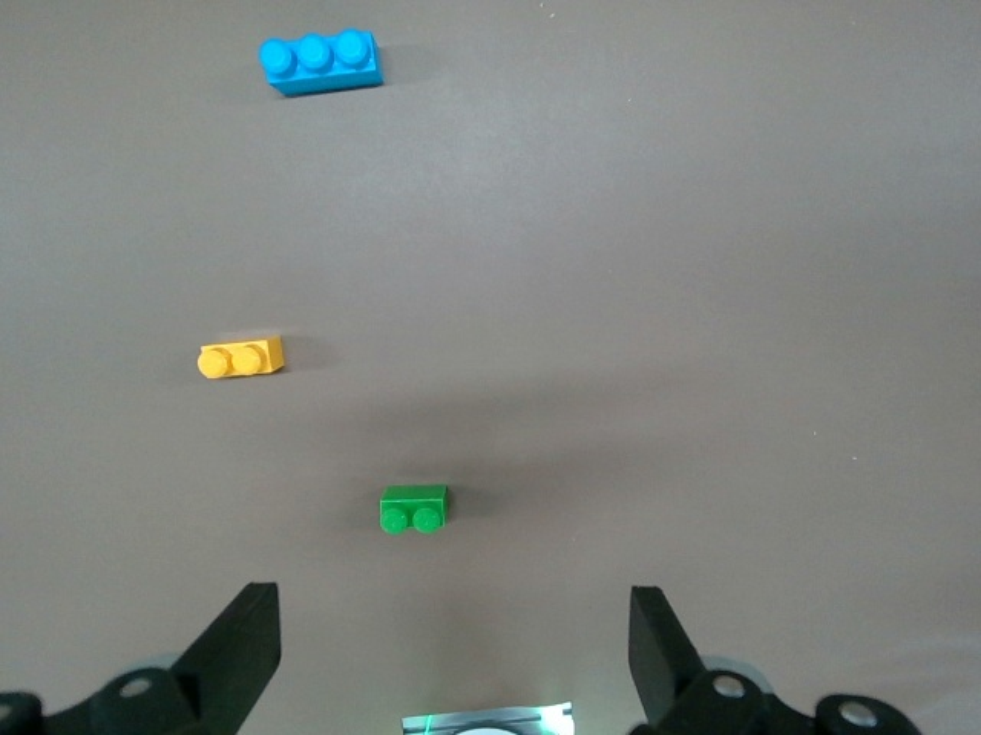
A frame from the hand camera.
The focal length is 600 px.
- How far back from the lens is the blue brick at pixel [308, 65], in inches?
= 19.5
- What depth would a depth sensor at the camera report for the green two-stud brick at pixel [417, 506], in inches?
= 22.7
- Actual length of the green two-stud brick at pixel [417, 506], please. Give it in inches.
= 2.4
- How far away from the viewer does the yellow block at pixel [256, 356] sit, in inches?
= 21.2
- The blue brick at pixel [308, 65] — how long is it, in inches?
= 3.8
